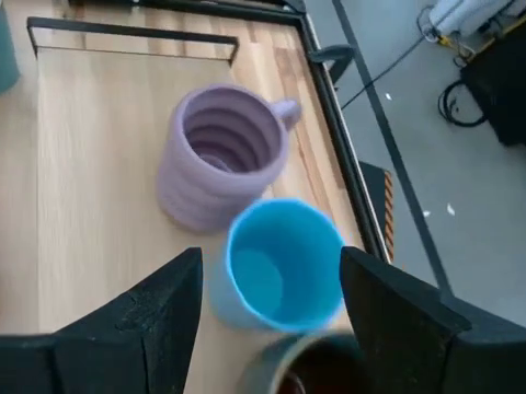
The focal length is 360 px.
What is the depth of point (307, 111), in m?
0.623
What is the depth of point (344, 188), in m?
0.581
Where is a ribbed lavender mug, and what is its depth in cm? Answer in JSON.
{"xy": [226, 151], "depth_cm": 29.5}
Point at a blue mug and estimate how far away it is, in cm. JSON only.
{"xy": [274, 286], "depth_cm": 31.4}
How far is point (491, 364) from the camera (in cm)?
5.2
